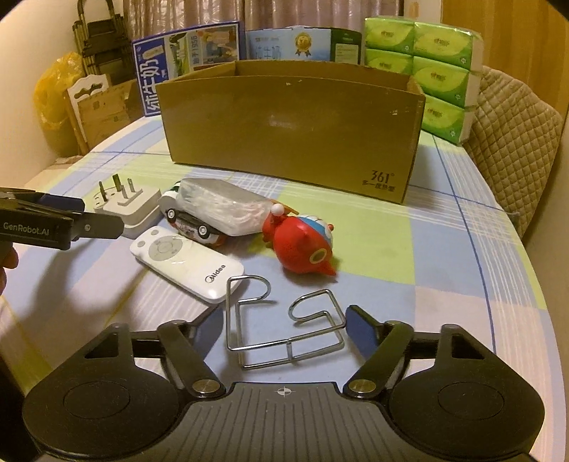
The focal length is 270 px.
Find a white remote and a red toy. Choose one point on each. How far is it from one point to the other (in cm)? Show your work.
White remote: pixel (194, 267), depth: about 19.6 cm
Red toy: pixel (301, 239), depth: about 18.1 cm
Difference in the image plane: about 8.3 cm
Depth difference = 19.6 - 18.1 = 1.5 cm
Straight-line distance = sqrt(difference in the image plane^2 + depth difference^2) = sqrt(8.3^2 + 1.5^2) = 8.4 cm
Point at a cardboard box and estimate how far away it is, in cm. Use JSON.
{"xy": [334, 125], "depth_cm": 24.7}
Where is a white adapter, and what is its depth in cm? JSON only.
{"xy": [135, 206], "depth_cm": 24.0}
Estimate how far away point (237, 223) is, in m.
0.215
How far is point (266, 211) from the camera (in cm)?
22.1
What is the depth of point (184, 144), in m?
0.336
